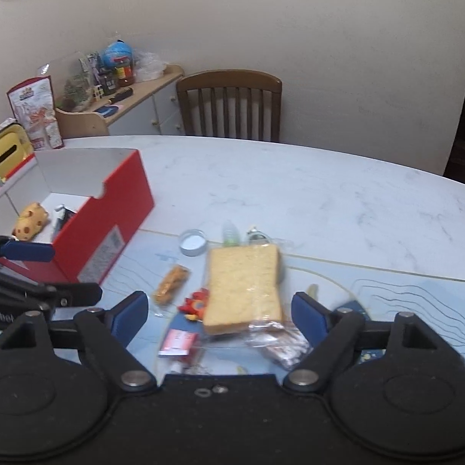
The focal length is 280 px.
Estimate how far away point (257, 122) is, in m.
1.169
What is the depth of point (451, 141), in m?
0.935
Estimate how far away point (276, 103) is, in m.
1.030
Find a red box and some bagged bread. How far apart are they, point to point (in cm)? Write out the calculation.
Red box: at (117, 212), depth ≈ 37.4 cm
Bagged bread: at (242, 285), depth ≈ 28.7 cm
Difference in the image plane ≈ 18.3 cm
Depth difference = 37.4 - 28.7 = 8.7 cm
Distance = √(difference in the image plane² + depth difference²) = √(18.3² + 8.7²) = 20.3 cm
